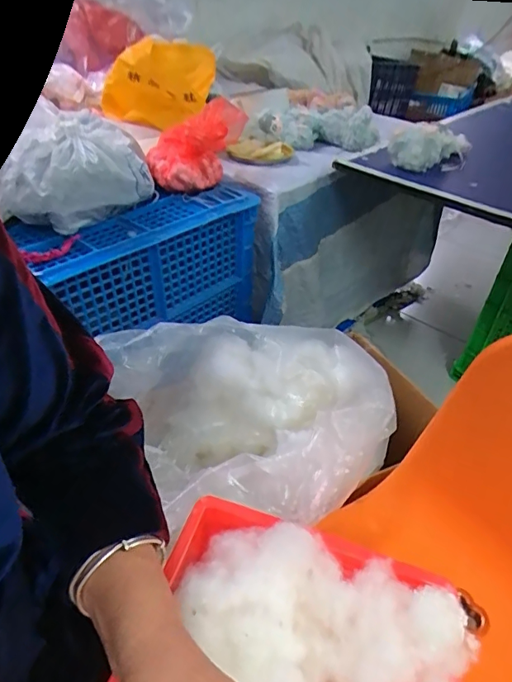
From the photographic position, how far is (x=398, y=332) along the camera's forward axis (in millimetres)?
1388

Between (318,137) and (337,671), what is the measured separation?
0.938 meters

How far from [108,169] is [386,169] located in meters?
0.462

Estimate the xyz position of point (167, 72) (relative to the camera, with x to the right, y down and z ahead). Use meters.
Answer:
(-0.156, -0.471, 0.817)

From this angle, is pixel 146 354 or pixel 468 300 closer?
pixel 146 354

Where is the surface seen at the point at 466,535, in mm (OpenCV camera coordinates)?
(241, 223, 534)

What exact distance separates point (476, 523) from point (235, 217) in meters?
0.554

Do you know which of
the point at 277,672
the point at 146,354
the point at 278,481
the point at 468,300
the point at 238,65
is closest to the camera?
the point at 277,672

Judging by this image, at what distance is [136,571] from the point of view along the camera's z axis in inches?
11.77

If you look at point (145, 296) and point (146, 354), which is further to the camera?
point (145, 296)

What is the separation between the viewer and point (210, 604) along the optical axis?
1.153 ft

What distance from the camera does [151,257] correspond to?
68.2 centimetres

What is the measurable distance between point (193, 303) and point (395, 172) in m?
0.411

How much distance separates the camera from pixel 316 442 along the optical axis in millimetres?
592

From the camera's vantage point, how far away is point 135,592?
286 millimetres

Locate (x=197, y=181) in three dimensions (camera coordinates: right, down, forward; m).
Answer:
(-0.094, -0.257, 0.748)

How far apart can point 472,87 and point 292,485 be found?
195.0 cm

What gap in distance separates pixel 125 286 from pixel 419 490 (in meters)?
0.481

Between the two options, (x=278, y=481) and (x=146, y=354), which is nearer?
(x=278, y=481)

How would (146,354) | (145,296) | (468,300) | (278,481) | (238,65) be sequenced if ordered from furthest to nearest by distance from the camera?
(468,300), (238,65), (145,296), (146,354), (278,481)

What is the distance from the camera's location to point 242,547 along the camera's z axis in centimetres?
39.4

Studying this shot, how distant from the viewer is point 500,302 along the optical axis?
112.2 centimetres

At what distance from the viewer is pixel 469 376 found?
51.9 centimetres
